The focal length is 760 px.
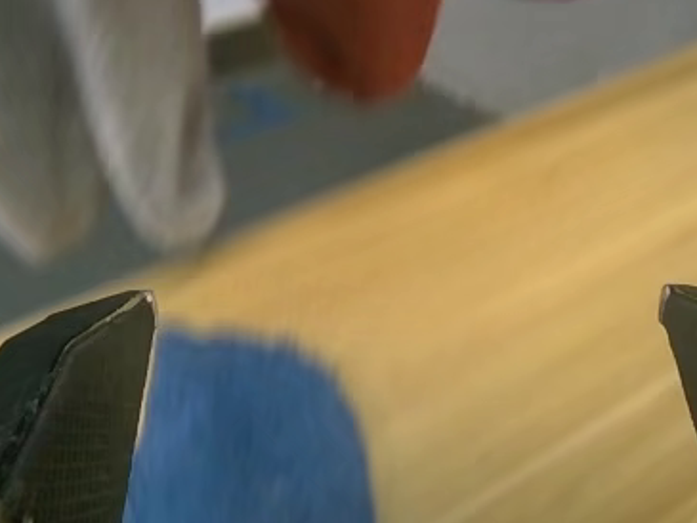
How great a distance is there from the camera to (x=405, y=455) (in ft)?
0.585

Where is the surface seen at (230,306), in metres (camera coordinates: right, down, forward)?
(-0.031, 0.011, 0.195)

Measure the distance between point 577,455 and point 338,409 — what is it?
6.0 cm

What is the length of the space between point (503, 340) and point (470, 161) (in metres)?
0.062

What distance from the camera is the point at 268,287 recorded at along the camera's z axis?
0.201 metres

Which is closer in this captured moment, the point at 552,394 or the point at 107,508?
the point at 107,508

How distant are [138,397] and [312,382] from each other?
0.267 ft

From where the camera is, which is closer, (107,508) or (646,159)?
(107,508)

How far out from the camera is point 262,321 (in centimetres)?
19.4

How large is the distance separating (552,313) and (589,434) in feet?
0.112

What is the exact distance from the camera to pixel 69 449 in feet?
0.236

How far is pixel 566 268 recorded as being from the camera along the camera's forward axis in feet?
0.697

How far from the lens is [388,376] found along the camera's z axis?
18.9 centimetres

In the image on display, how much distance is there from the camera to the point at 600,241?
0.716 feet

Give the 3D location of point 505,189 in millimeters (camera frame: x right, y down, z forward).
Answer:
(47, -22, 226)

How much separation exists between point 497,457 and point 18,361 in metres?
0.131

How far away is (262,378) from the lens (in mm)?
176

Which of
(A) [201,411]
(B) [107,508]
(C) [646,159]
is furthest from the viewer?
(C) [646,159]

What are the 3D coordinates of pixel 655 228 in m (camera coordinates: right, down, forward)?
(0.092, -0.010, 0.222)

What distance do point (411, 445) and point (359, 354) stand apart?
27 millimetres

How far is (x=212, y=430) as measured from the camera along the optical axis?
0.545ft

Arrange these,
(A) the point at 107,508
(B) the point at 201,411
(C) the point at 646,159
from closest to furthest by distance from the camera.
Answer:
(A) the point at 107,508 < (B) the point at 201,411 < (C) the point at 646,159

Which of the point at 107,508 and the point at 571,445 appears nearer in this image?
the point at 107,508
